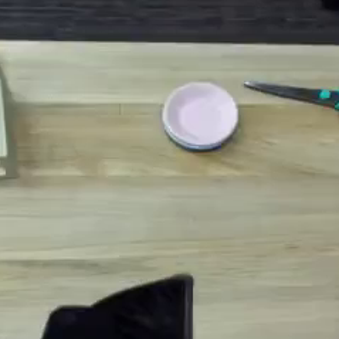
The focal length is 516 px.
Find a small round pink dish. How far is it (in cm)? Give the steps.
Location: (202, 115)
Endpoints: (160, 116), (237, 116)
Apparent size = 237 - 160 = 77 px
Real size ~ 8.3 cm
Distance from the camera = focal length * real size / apparent size = 516 * 8.3 / 77 = 55.6 cm
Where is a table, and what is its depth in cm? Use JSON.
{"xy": [170, 225], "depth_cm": 52.0}
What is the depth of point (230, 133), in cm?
56.5
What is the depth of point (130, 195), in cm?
53.1
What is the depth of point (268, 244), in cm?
51.8
